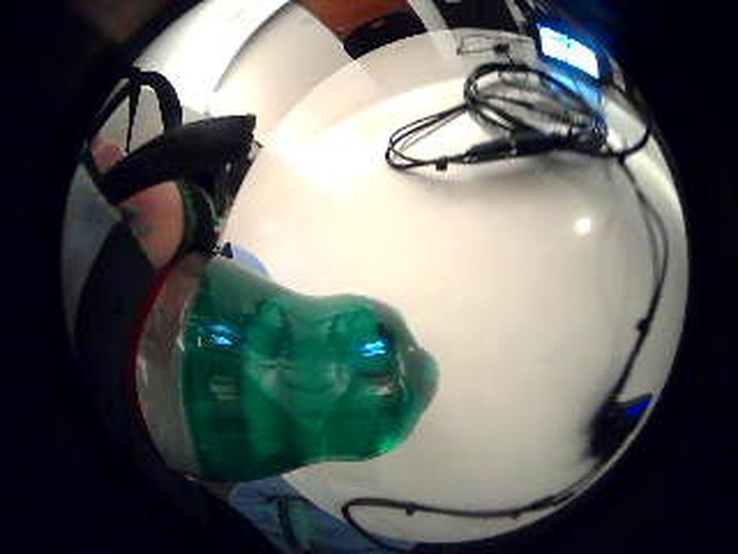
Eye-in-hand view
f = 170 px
Relative to the camera, point (324,139) sits at a depth of twenty-four centimetres.
From the camera's viewpoint, the closer of point (312,211) and point (501,178) is point (501,178).
Weighing point (446,167) against point (397,176) for camera distance, the nearer is point (446,167).
The photo places point (324,257) at a depth of eighteen centimetres.
Point (455,345) is at a depth of ten centimetres.
